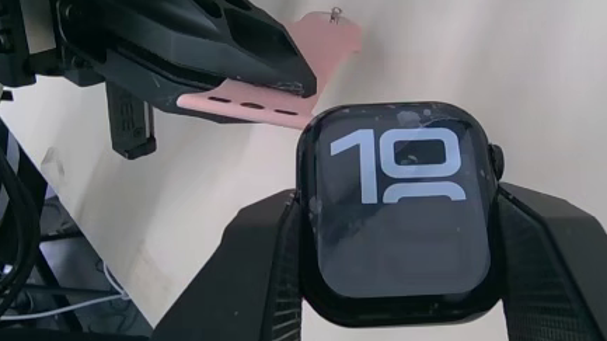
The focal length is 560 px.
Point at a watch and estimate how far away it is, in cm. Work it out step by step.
Pixel: (401, 208)
Edge pixels: (393, 102), (404, 324)
Size in pixels = sqrt((404 - 393)**2 + (324 - 102)**2) = 222 px
Real size ~ 3.8 cm
Distance = focal length * real size / size in pixels = 560 * 3.8 / 222 = 9.6 cm
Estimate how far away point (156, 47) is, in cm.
12.6
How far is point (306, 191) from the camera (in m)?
0.094
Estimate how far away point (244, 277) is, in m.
0.071
